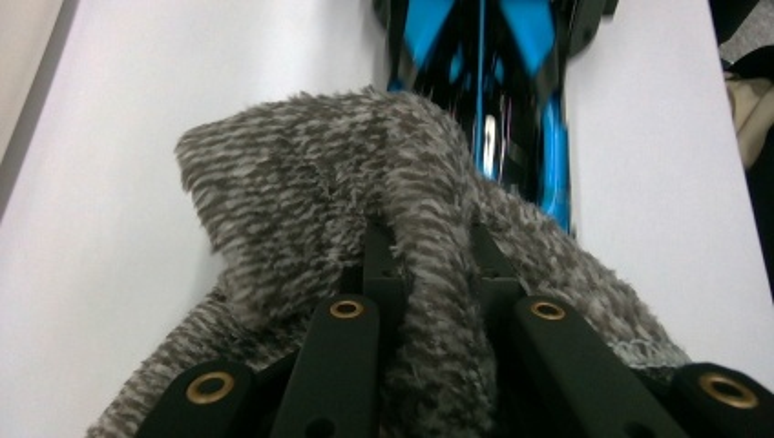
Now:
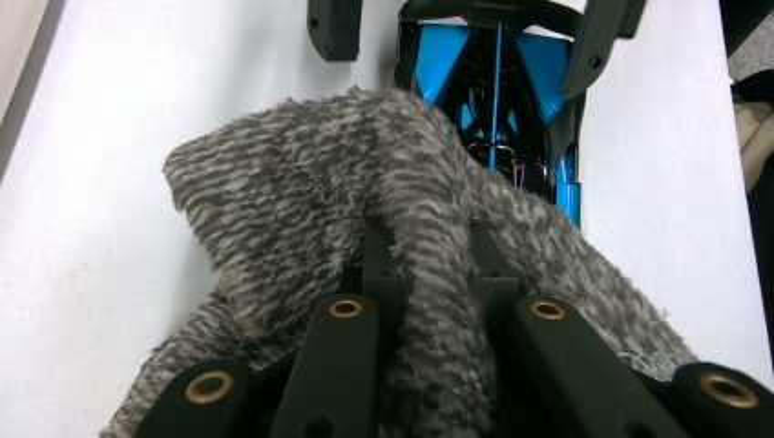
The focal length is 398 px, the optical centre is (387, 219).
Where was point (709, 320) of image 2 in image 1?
[709, 273]
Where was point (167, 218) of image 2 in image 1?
[176, 197]
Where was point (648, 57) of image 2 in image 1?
[635, 26]
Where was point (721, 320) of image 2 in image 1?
[722, 272]
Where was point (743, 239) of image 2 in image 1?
[740, 194]
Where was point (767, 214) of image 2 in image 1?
[771, 183]
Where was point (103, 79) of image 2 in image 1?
[114, 73]
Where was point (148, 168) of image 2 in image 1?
[158, 152]
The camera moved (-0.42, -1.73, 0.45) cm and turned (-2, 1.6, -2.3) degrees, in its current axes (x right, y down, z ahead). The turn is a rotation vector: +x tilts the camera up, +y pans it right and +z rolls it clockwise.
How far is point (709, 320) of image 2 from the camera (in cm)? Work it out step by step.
In image 1: (709, 273)
Lens distortion: small
Without the rotation = (709, 273) rotated by (2, -1.6, 2.3) degrees = (688, 270)
Parallax in y = 270 - 320 = -50 px
Pixels from centre = 270 - 219 = 51 px
Depth = (focal length × move down - pixels from centre × move ahead) / parallax = (398 × (-1.73) - 51 × 0.45) / (-50) = (-688.54 - 22.95) / (-50) = -711.49 / (-50) = 14.2 cm
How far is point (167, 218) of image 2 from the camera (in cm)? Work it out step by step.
In image 1: (176, 197)
Lens distortion: small
Without the rotation = (176, 197) rotated by (2, -1.6, 2.3) degrees = (162, 174)
Parallax in y = 174 - 218 = -44 px
Pixels from centre = 174 - 219 = -45 px
Depth = (focal length × move down - pixels from centre × move ahead) / parallax = (398 × (-1.73) - (-45) × 0.45) / (-44) = (-688.54 - (-20.25)) / (-44) = -668.29 / (-44) = 15.2 cm
